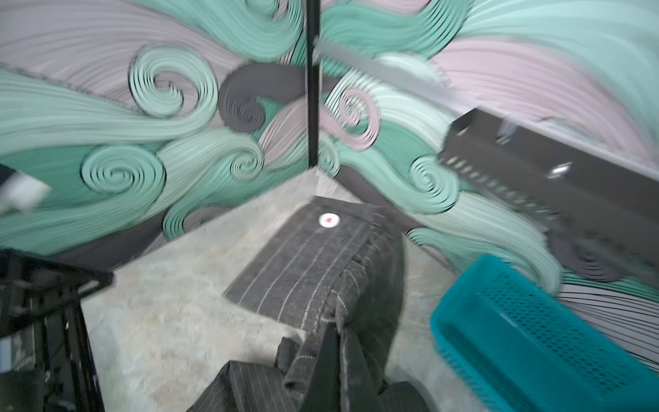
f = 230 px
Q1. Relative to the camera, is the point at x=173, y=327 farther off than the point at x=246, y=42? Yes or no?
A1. no

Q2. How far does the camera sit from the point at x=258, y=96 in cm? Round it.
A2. 67

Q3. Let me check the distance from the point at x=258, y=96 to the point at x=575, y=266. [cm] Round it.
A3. 82

